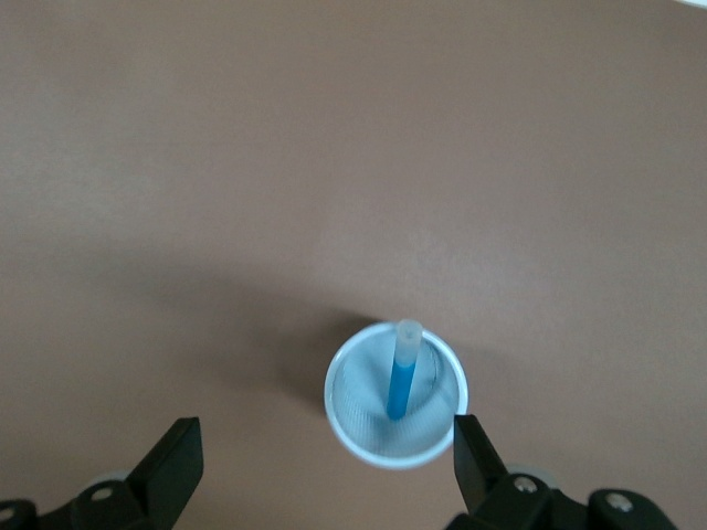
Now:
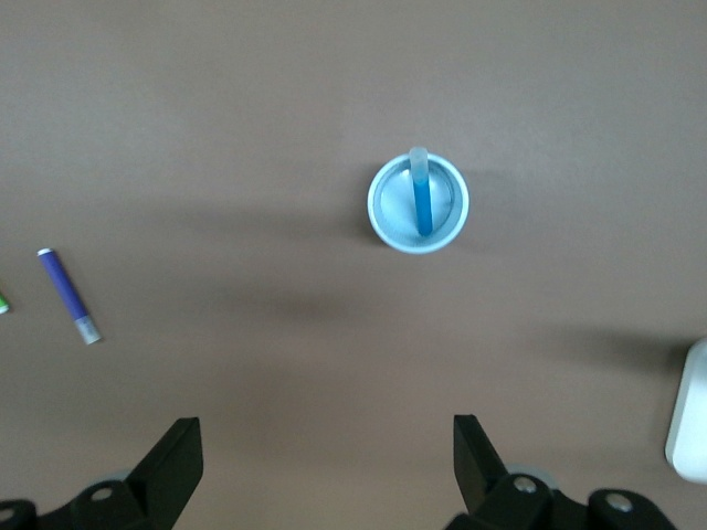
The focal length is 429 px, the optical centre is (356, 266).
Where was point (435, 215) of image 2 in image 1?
[412, 396]
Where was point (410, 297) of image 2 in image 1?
[358, 495]
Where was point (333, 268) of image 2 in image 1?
[262, 434]
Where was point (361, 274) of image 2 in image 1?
[299, 450]
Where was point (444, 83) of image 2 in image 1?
[449, 232]
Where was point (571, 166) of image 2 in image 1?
[588, 364]
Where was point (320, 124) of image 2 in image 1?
[289, 246]
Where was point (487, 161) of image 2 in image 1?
[487, 337]
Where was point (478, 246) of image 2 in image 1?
hidden
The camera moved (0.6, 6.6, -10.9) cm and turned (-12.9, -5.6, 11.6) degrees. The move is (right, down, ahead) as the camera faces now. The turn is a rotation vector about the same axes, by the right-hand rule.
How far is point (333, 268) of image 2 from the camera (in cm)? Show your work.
In image 1: (262, 434)
Lens distortion: small
Without the rotation = (262, 434) rotated by (12.9, 5.6, -11.6) degrees = (333, 339)
Parallax in y = 339 - 268 = 71 px
Pixels from centre = 339 - 266 = 73 px
Depth = (focal length * move down - pixels from centre * move ahead) / parallax = (429 * 6.6 - 73 * (-10.9)) / 71 = (2831.4 - (-795.7)) / 71 = 3627.1 / 71 = 51.1 cm
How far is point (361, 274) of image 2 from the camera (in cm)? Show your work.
In image 1: (299, 450)
Lens distortion: small
Without the rotation = (299, 450) rotated by (12.9, 5.6, -11.6) degrees = (370, 347)
Parallax in y = 347 - 274 = 73 px
Pixels from centre = 347 - 266 = 81 px
Depth = (focal length * move down - pixels from centre * move ahead) / parallax = (429 * 6.6 - 81 * (-10.9)) / 73 = (2831.4 - (-882.9)) / 73 = 3714.3 / 73 = 50.9 cm
